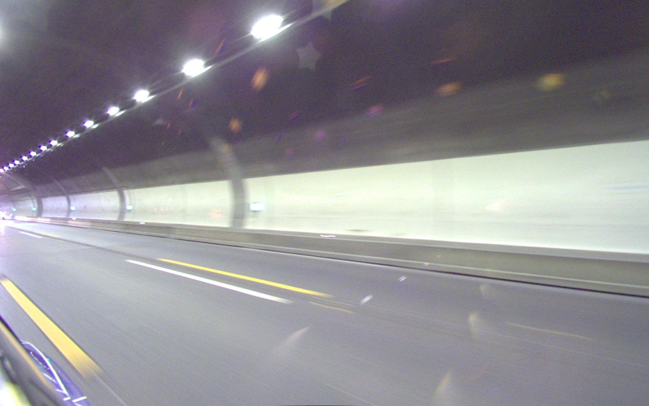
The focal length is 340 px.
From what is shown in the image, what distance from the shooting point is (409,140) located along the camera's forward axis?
12.7 m

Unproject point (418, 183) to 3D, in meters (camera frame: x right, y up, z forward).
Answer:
(3.84, 0.69, 13.06)

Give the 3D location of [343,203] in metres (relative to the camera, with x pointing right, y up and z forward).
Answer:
(1.11, -0.05, 15.58)

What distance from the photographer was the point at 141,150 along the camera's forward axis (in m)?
24.6

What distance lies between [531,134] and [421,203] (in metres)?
4.32

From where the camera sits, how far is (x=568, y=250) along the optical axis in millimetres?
9906

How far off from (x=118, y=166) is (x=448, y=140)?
91.3ft

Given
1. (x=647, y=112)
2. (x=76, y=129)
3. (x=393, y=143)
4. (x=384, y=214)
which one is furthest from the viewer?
(x=76, y=129)

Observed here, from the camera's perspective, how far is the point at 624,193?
30.3 ft

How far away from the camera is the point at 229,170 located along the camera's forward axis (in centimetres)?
2037

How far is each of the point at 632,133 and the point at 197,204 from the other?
906 inches

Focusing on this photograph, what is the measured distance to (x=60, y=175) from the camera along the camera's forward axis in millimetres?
39983

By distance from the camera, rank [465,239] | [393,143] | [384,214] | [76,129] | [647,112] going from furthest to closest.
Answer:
[76,129] → [384,214] → [393,143] → [465,239] → [647,112]

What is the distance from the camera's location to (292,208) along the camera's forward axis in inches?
701

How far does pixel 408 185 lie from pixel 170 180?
19.2m

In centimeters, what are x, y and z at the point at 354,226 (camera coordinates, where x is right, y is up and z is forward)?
(155, -106, 1512)

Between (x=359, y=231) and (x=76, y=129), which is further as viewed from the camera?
(x=76, y=129)

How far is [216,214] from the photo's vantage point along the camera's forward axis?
2254 cm

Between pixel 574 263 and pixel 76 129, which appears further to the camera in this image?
pixel 76 129

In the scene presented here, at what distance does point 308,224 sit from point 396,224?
192 inches

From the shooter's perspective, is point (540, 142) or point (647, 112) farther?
point (540, 142)

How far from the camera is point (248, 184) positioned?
65.1 ft

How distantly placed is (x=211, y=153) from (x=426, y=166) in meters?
13.0
